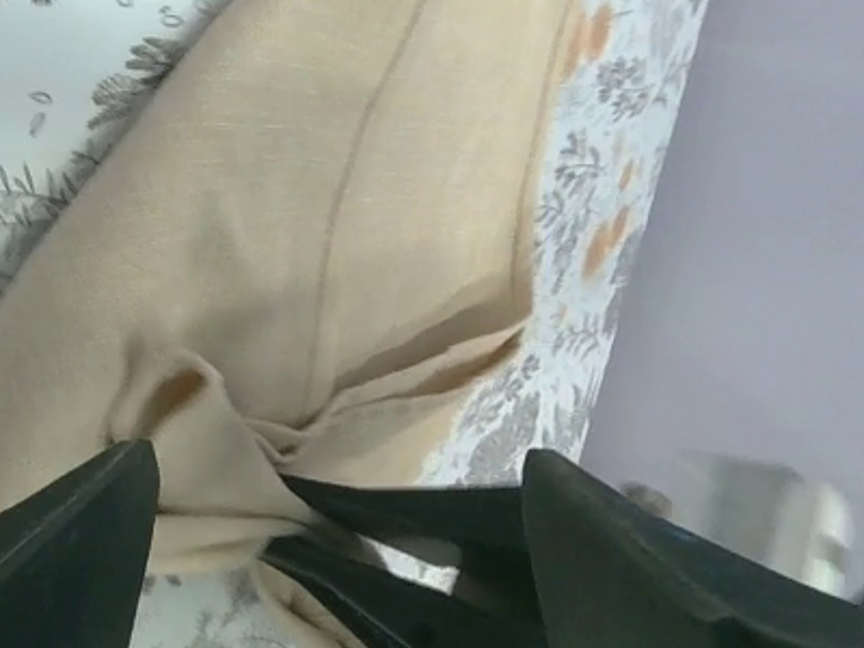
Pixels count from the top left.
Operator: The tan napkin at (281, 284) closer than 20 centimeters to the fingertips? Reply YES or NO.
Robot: YES
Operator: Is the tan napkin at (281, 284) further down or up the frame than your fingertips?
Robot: up
